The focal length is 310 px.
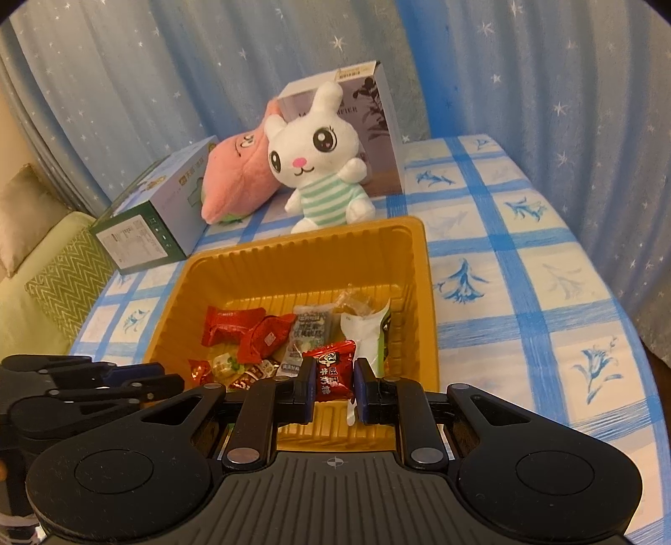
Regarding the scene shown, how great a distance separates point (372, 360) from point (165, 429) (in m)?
0.201

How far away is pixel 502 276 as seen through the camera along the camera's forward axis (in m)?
0.289

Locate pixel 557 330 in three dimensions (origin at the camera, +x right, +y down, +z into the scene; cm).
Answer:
(20.3, 3.7, 23.2)

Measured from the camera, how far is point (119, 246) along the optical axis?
19.12 inches

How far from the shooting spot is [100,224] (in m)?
0.450

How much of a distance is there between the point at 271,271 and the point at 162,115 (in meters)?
0.674

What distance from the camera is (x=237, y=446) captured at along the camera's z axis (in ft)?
0.196

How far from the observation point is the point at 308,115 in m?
0.330

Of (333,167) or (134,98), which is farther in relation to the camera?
(134,98)

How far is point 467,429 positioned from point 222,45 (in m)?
0.757

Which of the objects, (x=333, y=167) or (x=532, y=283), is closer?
(x=532, y=283)

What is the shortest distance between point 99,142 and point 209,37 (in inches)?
28.82

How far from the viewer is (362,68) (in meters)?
0.333

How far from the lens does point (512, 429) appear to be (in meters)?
0.061

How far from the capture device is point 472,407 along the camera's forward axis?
7.4cm

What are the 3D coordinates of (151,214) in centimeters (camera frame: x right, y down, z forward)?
(-29.1, -12.0, 42.7)

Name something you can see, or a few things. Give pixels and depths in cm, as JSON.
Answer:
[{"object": "small red snack pack", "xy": [331, 369], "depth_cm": 13.2}]

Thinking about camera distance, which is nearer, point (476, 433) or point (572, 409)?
point (476, 433)
